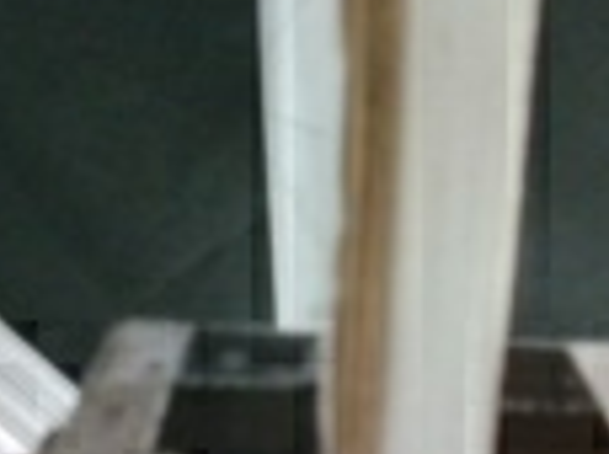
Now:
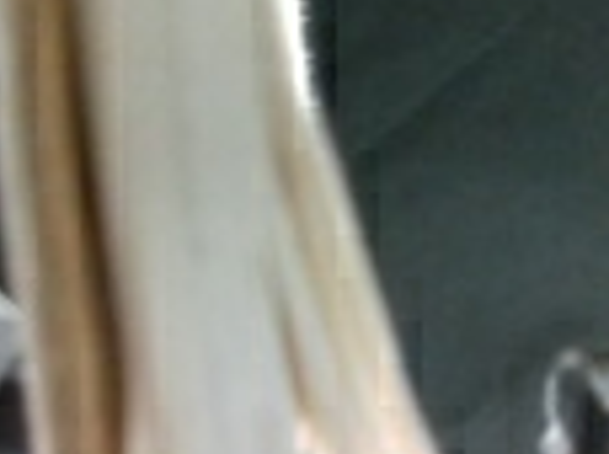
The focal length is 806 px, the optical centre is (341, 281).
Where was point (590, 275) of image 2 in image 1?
[543, 273]
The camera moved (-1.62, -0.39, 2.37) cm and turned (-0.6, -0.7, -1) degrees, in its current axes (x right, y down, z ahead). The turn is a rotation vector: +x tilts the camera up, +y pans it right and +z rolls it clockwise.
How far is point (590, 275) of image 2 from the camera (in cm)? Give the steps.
Match in image 1: (543, 273)
Lens distortion: small
Corrected for the turn = (543, 273) rotated by (0.6, 0.7, 1) degrees = (554, 268)
Disparity in x = 554 - 590 = -36 px
Pixels from centre = 554 - 341 = 213 px
Depth = (focal length * move right - pixels from centre * move ahead) / disparity = (806 * (-1.62) - 213 * 2.37) / (-36) = (-1305.72 - 504.81) / (-36) = -1810.53 / (-36) = 50.3 cm
